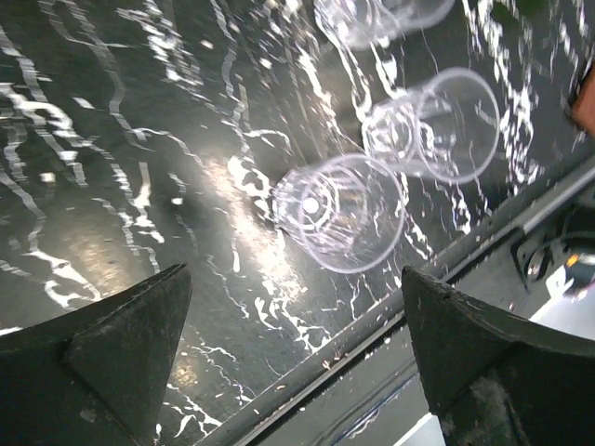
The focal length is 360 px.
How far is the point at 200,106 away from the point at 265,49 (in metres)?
0.073

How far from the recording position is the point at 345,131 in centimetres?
33.9

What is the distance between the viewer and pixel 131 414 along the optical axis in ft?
0.318

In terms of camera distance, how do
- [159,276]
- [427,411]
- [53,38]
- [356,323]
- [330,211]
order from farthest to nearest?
1. [427,411]
2. [356,323]
3. [330,211]
4. [53,38]
5. [159,276]

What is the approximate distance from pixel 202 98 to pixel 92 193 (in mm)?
112

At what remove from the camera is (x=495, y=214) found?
426 mm

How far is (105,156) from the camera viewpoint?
0.270 meters

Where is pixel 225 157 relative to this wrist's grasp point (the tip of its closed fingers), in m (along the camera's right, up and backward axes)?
(-0.059, 0.077, -0.153)

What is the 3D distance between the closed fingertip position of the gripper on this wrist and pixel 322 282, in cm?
20.8

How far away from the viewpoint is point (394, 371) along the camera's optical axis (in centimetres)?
40.1

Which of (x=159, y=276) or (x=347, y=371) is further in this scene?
(x=347, y=371)

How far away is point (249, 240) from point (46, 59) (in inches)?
7.74

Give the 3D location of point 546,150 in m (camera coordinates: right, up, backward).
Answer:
(0.304, 0.093, -0.440)

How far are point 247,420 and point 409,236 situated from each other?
0.806 ft

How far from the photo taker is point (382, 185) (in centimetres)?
35.9

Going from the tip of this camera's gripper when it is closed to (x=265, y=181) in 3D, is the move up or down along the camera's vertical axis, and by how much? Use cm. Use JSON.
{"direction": "up", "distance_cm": 5.9}

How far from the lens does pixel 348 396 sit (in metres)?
0.382

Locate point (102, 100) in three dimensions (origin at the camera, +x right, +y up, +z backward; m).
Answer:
(-0.144, 0.093, -0.264)

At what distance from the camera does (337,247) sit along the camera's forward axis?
0.353 meters

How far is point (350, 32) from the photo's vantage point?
12.45 inches

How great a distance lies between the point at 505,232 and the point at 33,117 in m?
0.486

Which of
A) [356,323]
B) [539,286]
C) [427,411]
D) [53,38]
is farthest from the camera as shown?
[539,286]

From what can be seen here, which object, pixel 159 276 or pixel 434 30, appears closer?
pixel 159 276

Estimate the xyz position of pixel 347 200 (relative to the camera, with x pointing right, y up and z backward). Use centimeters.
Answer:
(4.6, 2.5, -34.8)

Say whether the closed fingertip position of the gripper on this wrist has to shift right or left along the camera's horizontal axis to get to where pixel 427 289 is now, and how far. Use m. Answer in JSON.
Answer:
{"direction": "right", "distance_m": 0.044}

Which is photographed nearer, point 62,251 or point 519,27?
point 62,251

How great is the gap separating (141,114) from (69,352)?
0.244 metres
